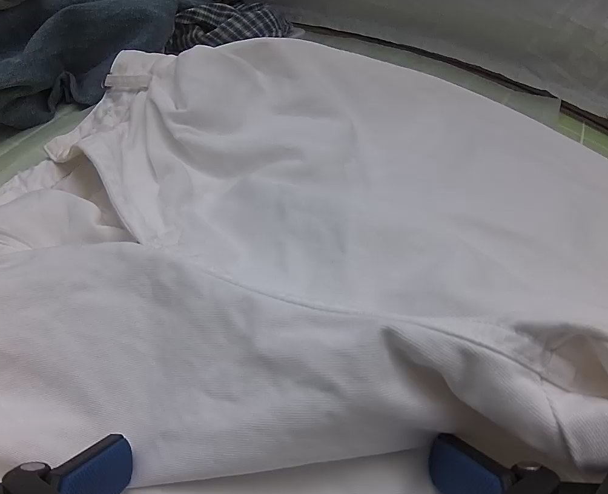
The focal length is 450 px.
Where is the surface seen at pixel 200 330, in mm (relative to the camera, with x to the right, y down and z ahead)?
(-34, 27, 141)

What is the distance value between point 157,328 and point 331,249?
76mm

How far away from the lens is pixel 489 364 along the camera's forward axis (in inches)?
4.23

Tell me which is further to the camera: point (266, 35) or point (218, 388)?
point (266, 35)

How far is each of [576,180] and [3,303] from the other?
328 millimetres

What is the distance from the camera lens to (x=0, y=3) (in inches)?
11.20

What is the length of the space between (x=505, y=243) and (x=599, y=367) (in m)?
0.118

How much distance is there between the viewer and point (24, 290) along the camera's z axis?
0.154 metres

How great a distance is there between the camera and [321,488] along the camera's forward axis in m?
0.134

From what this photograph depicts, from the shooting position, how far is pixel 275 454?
0.123 metres

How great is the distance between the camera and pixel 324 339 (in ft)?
0.411

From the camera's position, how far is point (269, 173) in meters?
0.234

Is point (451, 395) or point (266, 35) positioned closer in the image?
point (451, 395)

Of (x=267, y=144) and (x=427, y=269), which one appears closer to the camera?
(x=427, y=269)

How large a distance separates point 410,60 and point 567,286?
0.306 metres

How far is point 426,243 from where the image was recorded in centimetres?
18.8

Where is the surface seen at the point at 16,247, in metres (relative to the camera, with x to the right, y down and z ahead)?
(-0.138, -0.006, 0.186)

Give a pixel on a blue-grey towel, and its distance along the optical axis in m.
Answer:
(40, 51), 0.308 m
